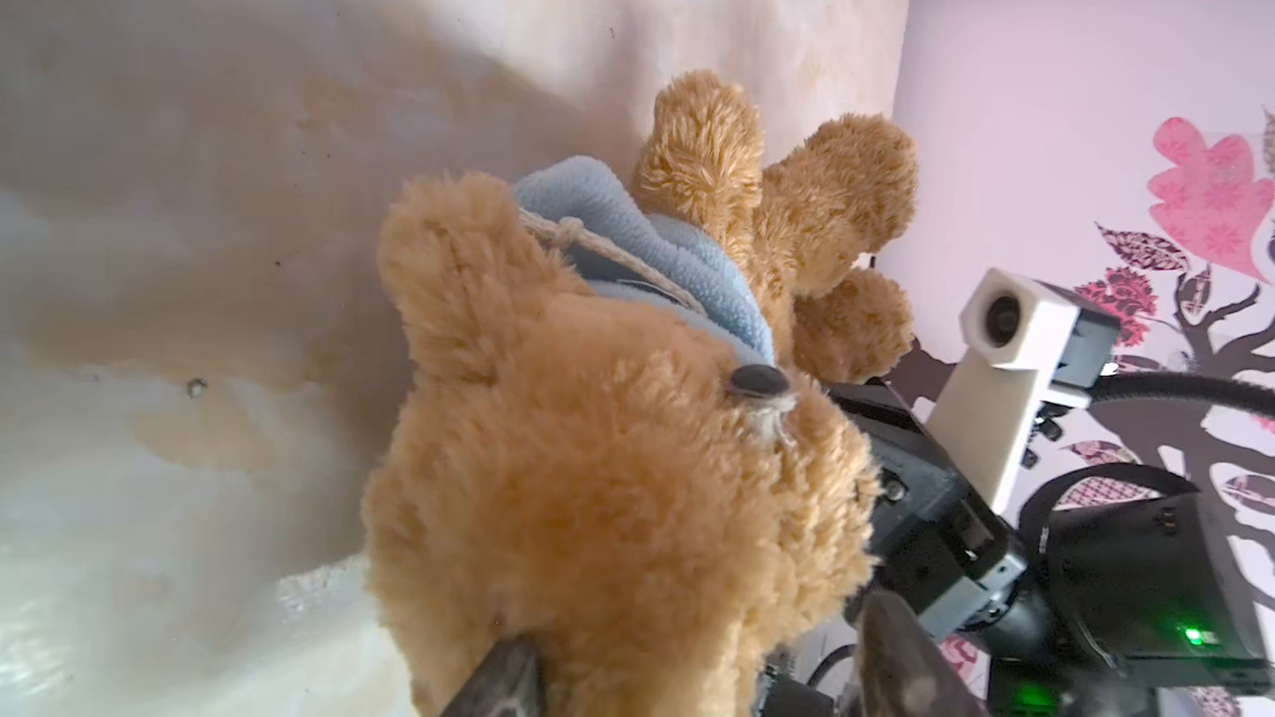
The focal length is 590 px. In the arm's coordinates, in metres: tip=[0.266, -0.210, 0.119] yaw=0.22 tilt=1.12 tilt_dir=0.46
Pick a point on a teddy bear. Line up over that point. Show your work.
Teddy bear: at (623, 484)
Where the gripper would land: (292, 472)
Gap right in the image ≈ -0.003 m
Gap up in the image ≈ 0.024 m, after correcting for the viewing angle (in raw pixels, the point is below the landing spot)
Image right, in the arm's axes = (cos(yaw), sin(yaw)) = (cos(0.22), sin(0.22)) = (0.976, 0.218)
Image up, in the arm's axes = (-sin(yaw), cos(yaw)) = (-0.218, 0.976)
Move = gap right × image right + gap up × image up = -0.003 × (0.976, 0.218) + 0.024 × (-0.218, 0.976) = (-0.008, 0.023) m
Goal = tip + move = (0.266, -0.210) + (-0.008, 0.023) = (0.258, -0.187) m
Length of the move = √((-0.008)² + 0.023²) = 0.024 m
Already lined up (within 0.02 m)? 0.024 ≥ 0.02, so no
